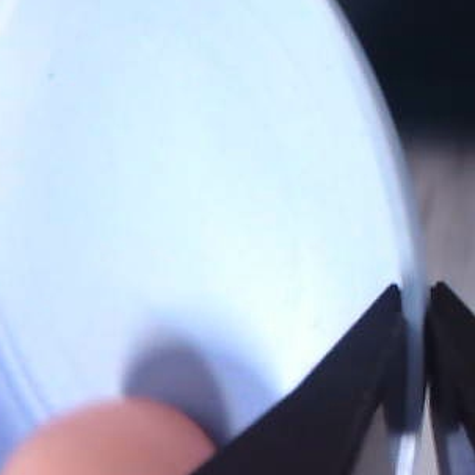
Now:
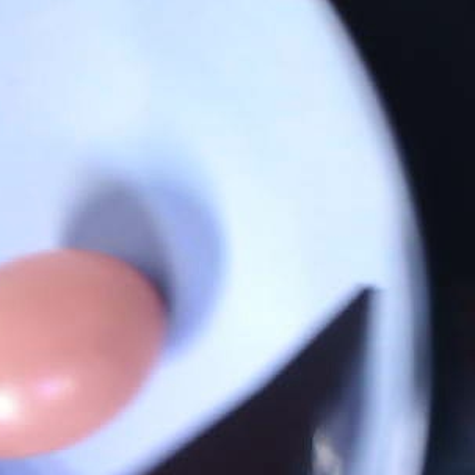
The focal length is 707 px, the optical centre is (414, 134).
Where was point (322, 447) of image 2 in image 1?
on the gripper
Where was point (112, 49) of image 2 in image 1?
out of view
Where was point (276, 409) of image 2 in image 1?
on the gripper
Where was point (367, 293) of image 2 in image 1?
on the gripper
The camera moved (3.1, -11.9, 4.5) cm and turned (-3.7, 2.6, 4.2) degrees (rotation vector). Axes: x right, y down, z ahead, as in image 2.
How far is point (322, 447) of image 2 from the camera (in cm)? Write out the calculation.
Match in image 1: it moves with the camera, so can't triangulate
Estimated depth ≈ 7.5 cm
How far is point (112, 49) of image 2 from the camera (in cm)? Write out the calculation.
Match in image 1: out of view, so can't triangulate
Estimated depth ≈ 16.2 cm
